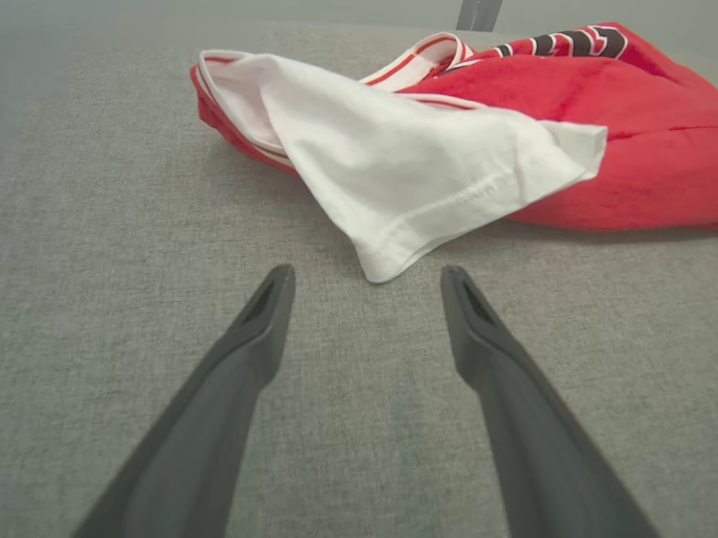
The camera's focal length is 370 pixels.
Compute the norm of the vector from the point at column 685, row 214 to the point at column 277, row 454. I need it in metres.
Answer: 0.215 metres
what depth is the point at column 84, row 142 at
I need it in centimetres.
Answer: 19.4 centimetres
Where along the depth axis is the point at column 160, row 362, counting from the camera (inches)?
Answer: 5.3 inches
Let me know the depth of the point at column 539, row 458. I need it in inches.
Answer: 2.3 inches
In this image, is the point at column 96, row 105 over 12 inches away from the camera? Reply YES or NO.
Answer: NO
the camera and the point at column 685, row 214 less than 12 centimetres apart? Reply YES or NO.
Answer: NO
